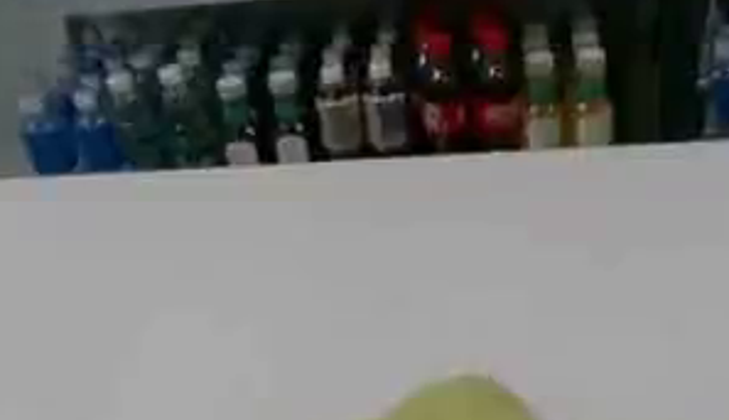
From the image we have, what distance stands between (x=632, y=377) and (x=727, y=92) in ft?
2.990

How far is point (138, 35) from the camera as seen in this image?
1.359m

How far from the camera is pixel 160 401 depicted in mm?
288

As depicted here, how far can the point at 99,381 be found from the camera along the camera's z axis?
304 millimetres

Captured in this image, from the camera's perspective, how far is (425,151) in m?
1.187

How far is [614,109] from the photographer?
3.777 feet

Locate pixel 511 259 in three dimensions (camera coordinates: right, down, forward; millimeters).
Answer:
(62, 21, 335)

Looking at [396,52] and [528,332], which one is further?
[396,52]

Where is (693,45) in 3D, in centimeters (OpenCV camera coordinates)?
(40.0, -19.9, 97.8)

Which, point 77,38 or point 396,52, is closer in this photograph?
point 396,52

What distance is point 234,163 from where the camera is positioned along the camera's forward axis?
122.4 cm

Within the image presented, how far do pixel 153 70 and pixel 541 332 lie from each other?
3.392 feet

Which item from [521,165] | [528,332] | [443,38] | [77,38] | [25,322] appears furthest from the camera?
[77,38]

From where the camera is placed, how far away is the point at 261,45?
4.254 feet

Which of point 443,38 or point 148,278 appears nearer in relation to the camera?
point 148,278

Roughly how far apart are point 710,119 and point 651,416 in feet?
3.057

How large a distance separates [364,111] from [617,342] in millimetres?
909

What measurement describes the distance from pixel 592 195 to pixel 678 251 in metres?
0.058

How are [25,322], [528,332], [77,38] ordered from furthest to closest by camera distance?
[77,38]
[25,322]
[528,332]

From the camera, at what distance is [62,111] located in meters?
1.257

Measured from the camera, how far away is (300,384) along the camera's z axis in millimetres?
286

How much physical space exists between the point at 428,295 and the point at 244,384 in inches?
3.12

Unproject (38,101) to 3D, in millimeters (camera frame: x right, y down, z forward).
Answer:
(-465, -150, 1261)
